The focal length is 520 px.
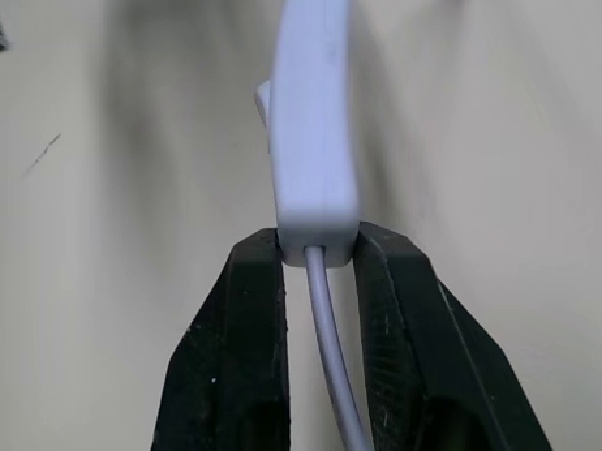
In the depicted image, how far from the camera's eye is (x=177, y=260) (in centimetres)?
16.5

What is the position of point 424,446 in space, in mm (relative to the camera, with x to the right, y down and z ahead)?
(15, 27, 65)

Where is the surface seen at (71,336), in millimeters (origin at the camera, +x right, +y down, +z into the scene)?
(-71, 35, 156)

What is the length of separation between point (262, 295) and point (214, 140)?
118 mm

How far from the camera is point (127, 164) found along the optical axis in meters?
0.181

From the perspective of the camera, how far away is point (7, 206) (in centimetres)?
17.5

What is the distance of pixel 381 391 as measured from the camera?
0.244 feet

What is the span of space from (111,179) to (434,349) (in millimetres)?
144

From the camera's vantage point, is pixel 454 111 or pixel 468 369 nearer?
pixel 468 369

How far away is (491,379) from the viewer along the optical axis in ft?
0.211

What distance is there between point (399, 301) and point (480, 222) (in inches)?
4.06

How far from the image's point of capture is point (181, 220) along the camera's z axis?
170 mm

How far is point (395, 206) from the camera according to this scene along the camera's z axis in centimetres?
16.9

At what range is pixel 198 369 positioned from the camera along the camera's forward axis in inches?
2.56

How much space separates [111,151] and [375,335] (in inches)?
5.48

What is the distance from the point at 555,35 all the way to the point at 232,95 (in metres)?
0.122

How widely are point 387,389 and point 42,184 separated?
6.08 inches

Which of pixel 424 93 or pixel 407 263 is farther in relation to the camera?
pixel 424 93

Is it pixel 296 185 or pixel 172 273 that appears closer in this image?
pixel 296 185

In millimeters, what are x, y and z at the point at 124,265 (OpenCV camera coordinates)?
(-58, 13, 165)

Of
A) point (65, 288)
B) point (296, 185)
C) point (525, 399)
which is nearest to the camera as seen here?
point (525, 399)

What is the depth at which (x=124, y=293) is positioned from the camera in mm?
161

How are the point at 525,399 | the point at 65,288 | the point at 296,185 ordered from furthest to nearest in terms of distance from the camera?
the point at 65,288, the point at 296,185, the point at 525,399
